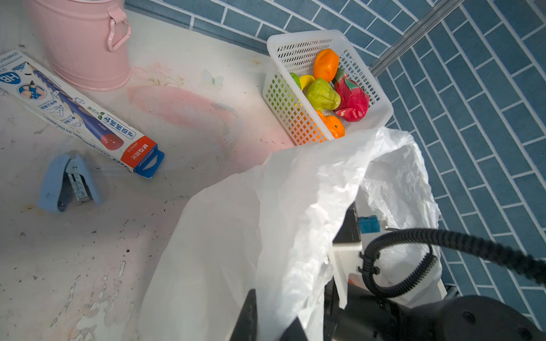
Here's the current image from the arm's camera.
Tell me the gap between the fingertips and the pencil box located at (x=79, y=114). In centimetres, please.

Roughly 31.2 cm.

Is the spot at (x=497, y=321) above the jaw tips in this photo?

No.

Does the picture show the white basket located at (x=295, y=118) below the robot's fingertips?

No.

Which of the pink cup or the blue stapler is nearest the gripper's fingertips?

The blue stapler.

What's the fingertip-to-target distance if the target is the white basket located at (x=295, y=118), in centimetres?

Roughly 34.6 cm.

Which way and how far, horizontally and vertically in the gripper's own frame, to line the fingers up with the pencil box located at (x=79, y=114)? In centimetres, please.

Left: 23.9 cm, then up: 5.1 cm.

